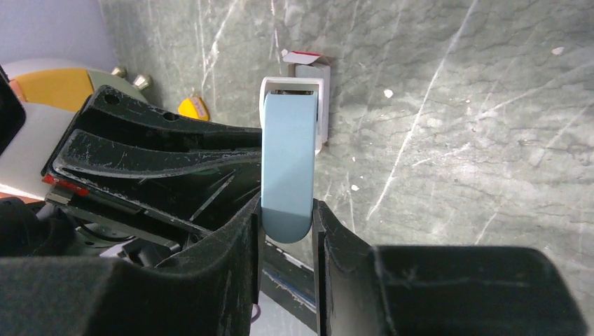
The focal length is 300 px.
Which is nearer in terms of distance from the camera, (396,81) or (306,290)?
(396,81)

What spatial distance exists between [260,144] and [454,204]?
14.6 cm

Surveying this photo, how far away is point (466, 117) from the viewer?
19.3 centimetres

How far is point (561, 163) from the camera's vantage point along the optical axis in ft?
0.546

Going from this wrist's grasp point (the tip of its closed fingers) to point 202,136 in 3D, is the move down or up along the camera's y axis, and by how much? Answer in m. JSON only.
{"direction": "up", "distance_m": 0.037}

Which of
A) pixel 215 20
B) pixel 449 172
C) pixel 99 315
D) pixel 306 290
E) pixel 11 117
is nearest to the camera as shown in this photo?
pixel 99 315

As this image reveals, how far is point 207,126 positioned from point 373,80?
127mm

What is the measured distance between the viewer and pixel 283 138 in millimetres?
125

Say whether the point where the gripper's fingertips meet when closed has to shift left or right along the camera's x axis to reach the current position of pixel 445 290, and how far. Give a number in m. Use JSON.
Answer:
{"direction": "right", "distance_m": 0.021}

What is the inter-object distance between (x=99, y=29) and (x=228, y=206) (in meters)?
0.629

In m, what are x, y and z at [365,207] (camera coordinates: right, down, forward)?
(0.058, 0.038, 0.282)

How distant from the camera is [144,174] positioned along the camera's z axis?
15.9 cm

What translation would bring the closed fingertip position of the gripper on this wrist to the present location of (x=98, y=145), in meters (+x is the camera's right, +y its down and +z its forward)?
(-0.100, -0.029, 0.008)

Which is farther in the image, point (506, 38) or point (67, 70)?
point (67, 70)

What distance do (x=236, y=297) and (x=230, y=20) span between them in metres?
0.315

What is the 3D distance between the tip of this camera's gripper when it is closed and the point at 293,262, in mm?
280

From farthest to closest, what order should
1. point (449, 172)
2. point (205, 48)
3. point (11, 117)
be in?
point (205, 48) > point (449, 172) > point (11, 117)

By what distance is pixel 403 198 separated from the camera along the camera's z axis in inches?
9.78

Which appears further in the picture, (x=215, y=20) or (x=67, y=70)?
(x=67, y=70)

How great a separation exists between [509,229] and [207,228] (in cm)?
19.6

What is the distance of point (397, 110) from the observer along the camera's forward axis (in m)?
0.225

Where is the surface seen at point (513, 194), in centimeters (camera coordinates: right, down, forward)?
(13.3, 1.7, 19.0)

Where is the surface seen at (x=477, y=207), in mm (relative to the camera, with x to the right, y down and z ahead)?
(121, 28, 208)

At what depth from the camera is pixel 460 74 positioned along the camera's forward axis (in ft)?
0.611

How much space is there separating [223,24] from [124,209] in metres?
0.242

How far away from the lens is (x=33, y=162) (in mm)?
157

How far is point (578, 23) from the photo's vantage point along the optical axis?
0.143 m
